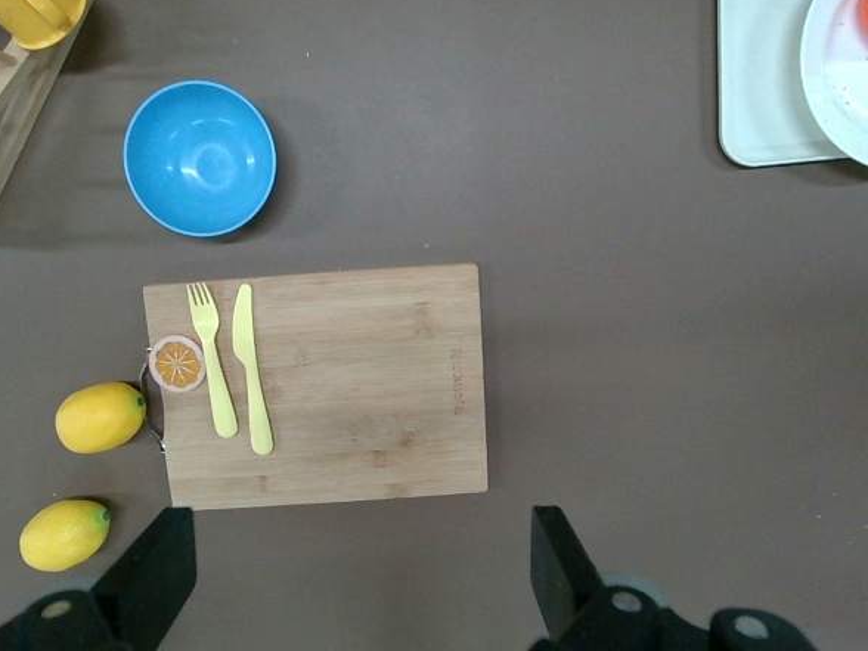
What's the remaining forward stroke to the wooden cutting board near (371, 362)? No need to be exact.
0.41 meters.
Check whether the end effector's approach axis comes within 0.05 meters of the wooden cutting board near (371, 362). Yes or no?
Yes.
